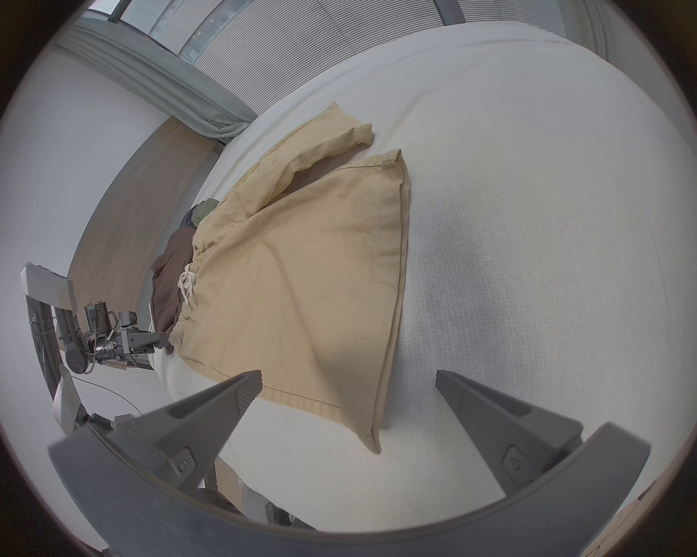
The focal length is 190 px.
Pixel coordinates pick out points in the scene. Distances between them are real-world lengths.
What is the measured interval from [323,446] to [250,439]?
103 mm

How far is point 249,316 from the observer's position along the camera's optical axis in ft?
0.696

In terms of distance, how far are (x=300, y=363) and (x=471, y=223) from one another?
0.175m

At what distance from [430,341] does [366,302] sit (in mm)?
54

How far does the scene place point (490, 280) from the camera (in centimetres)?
10.0

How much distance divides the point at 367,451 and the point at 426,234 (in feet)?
0.531

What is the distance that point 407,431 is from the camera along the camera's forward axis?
0.096 meters

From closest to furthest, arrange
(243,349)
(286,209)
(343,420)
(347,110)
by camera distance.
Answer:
(343,420) < (243,349) < (286,209) < (347,110)

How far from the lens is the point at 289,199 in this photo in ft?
0.735

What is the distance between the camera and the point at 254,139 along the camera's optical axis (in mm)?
554

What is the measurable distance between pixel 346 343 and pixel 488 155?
20.1 centimetres

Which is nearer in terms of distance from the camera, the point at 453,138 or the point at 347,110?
the point at 453,138

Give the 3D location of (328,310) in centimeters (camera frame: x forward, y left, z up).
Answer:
(15.7, 1.6, -2.6)

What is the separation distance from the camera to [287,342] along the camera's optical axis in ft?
0.551

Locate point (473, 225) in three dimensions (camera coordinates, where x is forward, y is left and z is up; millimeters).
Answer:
(116, -89, 38)

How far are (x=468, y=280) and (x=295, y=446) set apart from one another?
0.623ft

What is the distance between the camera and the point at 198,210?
45.9 centimetres

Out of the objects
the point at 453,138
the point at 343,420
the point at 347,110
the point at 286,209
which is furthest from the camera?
the point at 347,110

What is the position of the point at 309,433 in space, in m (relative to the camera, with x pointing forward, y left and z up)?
(0.125, 0.031, -0.125)

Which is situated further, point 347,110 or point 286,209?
point 347,110

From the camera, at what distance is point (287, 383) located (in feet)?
0.499

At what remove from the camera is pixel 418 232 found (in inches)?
5.37
